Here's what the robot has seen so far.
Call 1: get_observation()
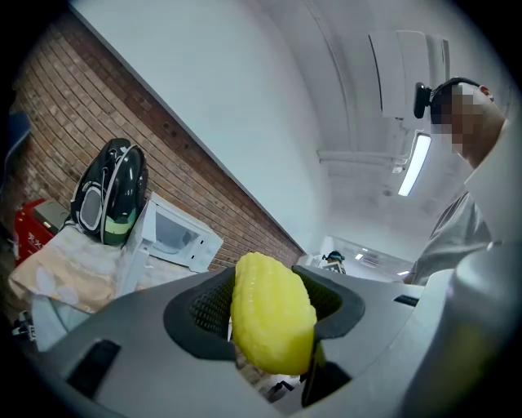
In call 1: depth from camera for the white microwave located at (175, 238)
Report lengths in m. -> 0.68 m
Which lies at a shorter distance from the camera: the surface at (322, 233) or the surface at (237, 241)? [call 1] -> The surface at (237, 241)
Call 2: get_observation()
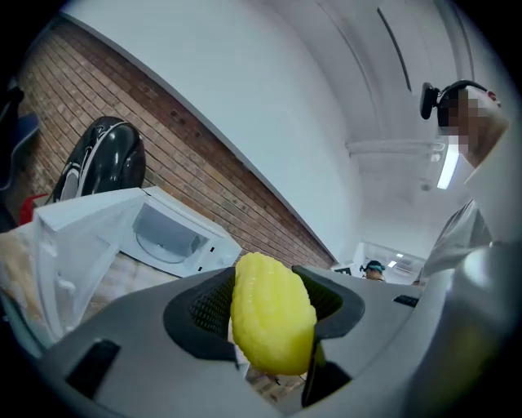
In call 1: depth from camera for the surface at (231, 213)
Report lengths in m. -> 1.11 m
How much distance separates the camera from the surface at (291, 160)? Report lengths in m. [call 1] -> 1.34 m
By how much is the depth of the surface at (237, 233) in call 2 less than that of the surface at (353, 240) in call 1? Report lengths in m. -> 1.57 m
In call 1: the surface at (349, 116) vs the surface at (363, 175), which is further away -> The surface at (363, 175)
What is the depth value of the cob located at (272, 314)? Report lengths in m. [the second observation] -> 0.06 m
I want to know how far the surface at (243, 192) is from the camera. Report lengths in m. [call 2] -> 0.85 m
